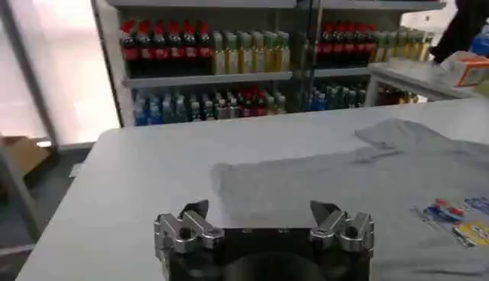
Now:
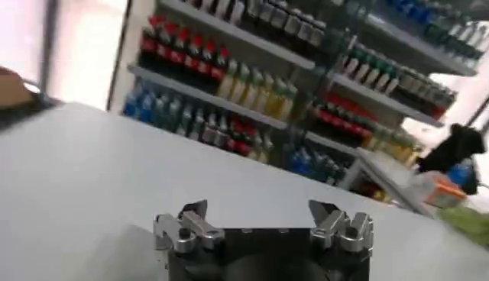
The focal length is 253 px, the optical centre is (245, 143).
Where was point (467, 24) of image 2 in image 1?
out of view
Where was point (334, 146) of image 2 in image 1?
[344, 73]
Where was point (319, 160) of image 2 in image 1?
[334, 93]
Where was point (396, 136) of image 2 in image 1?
[400, 36]
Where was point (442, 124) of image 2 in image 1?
[445, 3]
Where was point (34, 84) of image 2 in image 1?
[44, 139]
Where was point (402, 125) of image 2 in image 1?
[402, 23]
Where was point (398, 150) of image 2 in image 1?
[407, 49]
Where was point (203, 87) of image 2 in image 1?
[199, 71]
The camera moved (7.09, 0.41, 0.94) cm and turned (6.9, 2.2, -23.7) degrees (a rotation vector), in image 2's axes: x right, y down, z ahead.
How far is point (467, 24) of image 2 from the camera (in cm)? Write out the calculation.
Same point in image 1: out of view, so can't triangulate
Estimated depth ≈ 145.9 cm
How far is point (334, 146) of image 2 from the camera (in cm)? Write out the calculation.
Same point in image 1: (344, 73)
Lens distortion: small
Corrected for the turn = (344, 73) rotated by (-6.9, -2.2, 23.7) degrees = (345, 147)
Parallax in x = 345 - 334 = 11 px
Pixels from centre = 345 - 245 = 100 px
Depth = (focal length · move right - pixels from centre · move ahead) / parallax = (253 · 7.09 - 100 · 0.94) / 11 = (1793.77 - 94) / 11 = 1699.77 / 11 = 154.5 cm
